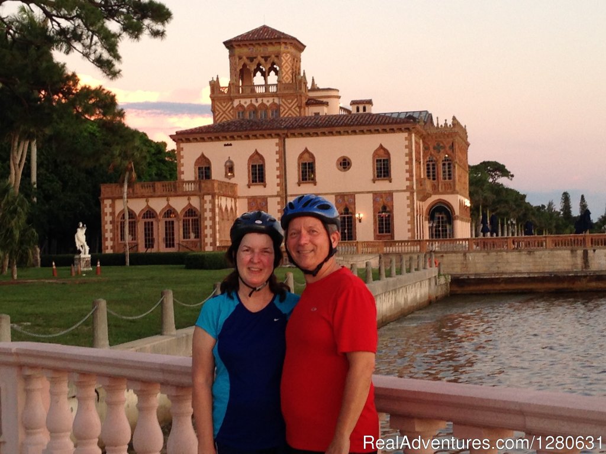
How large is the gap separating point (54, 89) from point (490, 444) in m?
16.2

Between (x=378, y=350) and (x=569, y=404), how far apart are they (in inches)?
827

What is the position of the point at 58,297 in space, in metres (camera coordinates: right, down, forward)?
(-6.09, 1.75, 21.44)

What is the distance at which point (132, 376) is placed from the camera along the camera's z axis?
4699mm

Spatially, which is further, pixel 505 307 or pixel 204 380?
pixel 505 307

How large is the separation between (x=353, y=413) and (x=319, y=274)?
0.63m

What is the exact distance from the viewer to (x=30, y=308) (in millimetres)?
18125

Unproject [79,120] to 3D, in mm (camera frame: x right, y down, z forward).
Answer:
(-4654, -2225, 17906)

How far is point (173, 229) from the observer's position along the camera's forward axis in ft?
161

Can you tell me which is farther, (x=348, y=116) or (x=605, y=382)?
(x=348, y=116)

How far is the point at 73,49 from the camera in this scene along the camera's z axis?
1659 centimetres

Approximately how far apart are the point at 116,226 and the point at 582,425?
47707 millimetres

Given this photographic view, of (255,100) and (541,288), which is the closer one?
(541,288)

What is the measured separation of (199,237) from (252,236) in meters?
45.2

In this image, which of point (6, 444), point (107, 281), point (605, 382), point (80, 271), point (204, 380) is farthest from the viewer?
point (80, 271)

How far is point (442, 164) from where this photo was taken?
57.2m

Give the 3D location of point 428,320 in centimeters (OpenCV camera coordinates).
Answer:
(476, 357, 3269)

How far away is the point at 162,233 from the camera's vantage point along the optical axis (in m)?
49.2

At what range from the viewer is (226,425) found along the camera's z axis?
3631mm

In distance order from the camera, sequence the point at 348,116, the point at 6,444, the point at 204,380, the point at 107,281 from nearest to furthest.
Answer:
the point at 204,380, the point at 6,444, the point at 107,281, the point at 348,116

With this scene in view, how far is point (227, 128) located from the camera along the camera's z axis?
53562mm

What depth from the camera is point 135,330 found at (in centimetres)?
1527

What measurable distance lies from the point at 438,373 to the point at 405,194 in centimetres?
3178
